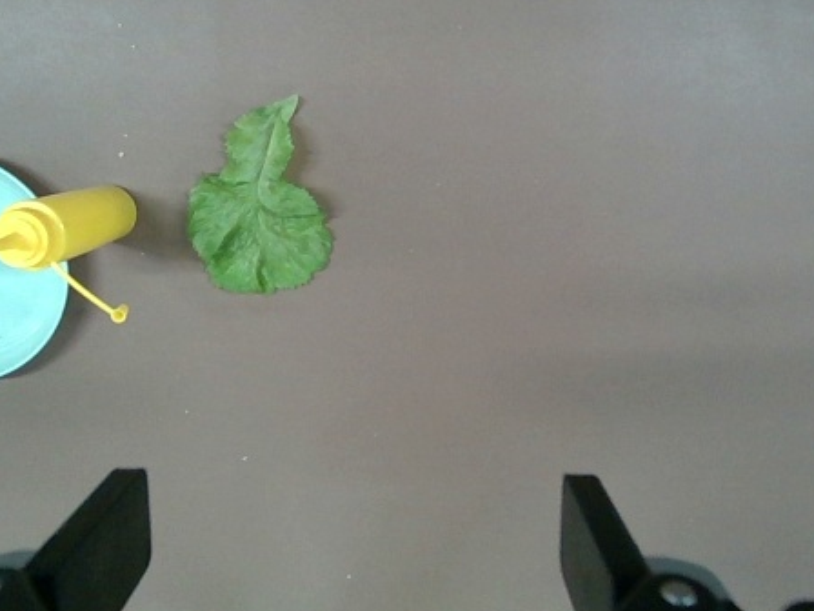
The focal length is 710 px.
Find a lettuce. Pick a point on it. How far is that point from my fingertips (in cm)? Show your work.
Where the fingertips would meet: pixel (361, 490), depth ≈ 16.4 cm
Lettuce: pixel (258, 211), depth ≈ 59.3 cm
Forward = object depth - fingertip depth = 59.3 - 16.4 = 42.9 cm
Right of the fingertips ≈ -11.5 cm
Down from the fingertips ≈ -7.8 cm
Straight-line distance = sqrt(forward^2 + right^2 + down^2) = sqrt(42.9^2 + (-11.5)^2 + (-7.8)^2) = 45.1 cm
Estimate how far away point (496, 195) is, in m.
0.607
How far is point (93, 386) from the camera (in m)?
0.626
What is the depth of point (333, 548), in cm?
65.6
